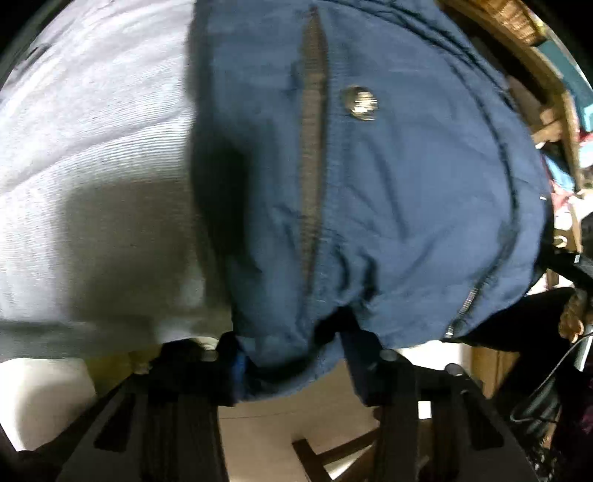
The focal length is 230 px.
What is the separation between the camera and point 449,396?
0.161 feet

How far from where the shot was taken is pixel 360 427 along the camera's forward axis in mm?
969

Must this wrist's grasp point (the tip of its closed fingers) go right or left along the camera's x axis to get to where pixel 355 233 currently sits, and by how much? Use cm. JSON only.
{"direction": "right", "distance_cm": 2.1}

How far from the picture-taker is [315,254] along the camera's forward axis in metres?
0.078

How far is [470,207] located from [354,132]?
74 mm

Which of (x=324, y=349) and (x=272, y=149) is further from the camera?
(x=324, y=349)

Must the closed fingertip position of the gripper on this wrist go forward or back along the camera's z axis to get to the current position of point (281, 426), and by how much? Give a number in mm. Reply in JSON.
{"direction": "forward", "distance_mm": 698}

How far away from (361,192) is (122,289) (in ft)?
0.378

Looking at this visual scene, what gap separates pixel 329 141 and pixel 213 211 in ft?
0.161

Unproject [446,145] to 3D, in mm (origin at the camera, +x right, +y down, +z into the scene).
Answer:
(61, -44, 70)

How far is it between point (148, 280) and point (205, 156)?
0.063 m

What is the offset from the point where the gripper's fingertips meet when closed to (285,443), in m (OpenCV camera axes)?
(-0.054, 0.893, 0.696)

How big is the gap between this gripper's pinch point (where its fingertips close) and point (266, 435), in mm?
1058

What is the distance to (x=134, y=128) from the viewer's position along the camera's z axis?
2.59 inches

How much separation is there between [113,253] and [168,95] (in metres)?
0.076

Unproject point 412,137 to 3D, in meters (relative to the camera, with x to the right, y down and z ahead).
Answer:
(0.042, -0.042, 0.067)

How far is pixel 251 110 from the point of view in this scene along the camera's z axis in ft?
0.193

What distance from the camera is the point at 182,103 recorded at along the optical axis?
0.230 ft

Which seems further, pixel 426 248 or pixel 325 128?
pixel 426 248

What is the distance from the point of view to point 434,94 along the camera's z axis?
0.061 m

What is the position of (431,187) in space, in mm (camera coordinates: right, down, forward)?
(54, -26, 77)

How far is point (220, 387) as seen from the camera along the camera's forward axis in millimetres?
62

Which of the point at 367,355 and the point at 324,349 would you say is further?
the point at 324,349

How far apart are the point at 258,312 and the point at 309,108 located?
7.3cm

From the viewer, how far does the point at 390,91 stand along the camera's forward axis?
0.060 metres
